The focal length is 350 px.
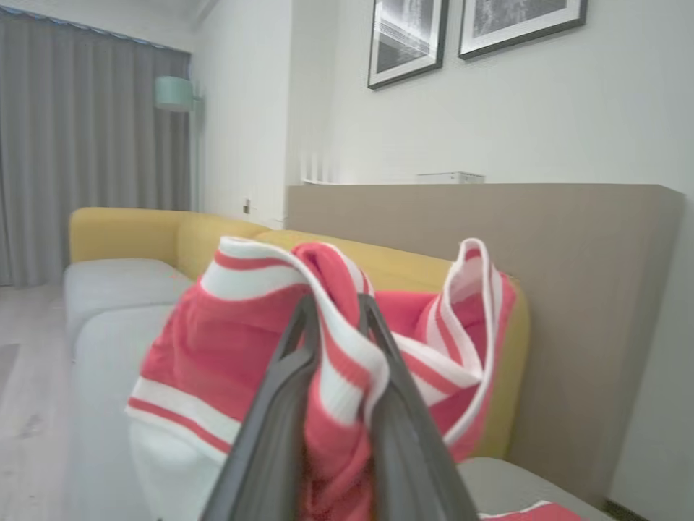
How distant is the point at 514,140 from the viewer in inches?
48.06

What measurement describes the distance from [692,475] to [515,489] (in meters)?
0.666

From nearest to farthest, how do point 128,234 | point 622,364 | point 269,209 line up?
point 622,364
point 269,209
point 128,234

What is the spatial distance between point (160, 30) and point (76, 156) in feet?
4.377

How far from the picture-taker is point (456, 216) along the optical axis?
3.503 ft

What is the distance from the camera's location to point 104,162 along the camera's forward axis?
9.813ft

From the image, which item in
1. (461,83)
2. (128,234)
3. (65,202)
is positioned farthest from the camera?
(65,202)

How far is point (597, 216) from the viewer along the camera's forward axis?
2.570ft

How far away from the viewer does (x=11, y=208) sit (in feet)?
8.587

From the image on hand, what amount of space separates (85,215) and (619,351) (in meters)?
2.889

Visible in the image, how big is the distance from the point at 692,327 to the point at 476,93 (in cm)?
98.6

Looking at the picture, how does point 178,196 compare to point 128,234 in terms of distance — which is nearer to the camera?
point 128,234

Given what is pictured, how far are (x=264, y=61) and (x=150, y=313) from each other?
1.602m

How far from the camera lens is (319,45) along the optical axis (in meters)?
1.917

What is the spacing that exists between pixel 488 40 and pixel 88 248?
2595 millimetres

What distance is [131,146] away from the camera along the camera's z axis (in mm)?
3105

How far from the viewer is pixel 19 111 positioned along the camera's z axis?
8.514ft

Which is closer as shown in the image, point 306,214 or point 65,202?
point 306,214

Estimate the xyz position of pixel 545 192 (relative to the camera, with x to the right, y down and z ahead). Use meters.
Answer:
(0.480, -0.165, 0.870)

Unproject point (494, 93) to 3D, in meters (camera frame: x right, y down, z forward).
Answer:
(0.519, -0.588, 1.276)

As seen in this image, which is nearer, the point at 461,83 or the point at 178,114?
the point at 461,83

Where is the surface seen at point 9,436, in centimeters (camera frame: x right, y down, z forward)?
(-108.8, 56.6, 102.8)

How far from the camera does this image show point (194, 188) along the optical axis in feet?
10.904
